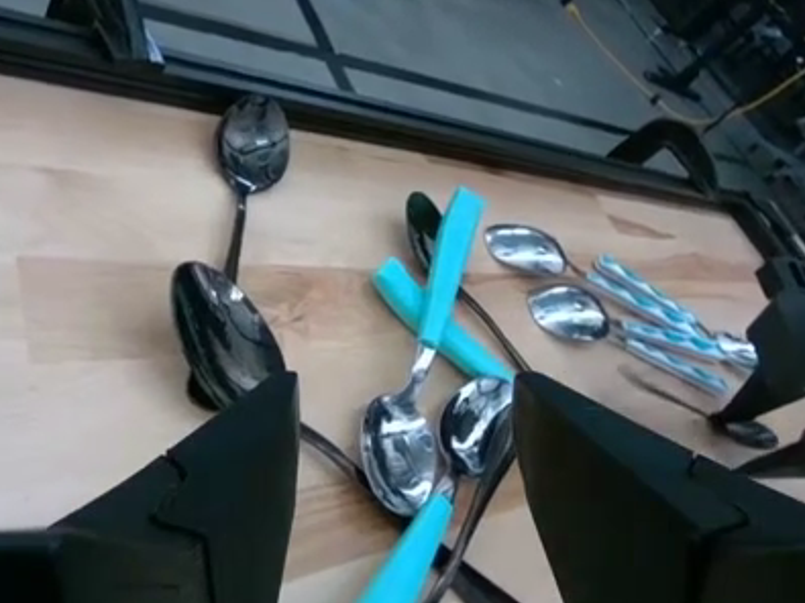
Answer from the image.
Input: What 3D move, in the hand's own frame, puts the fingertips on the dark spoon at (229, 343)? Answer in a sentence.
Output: You'd move 5.2 centimeters to the left, 4.3 centimeters down and 11.7 centimeters forward.
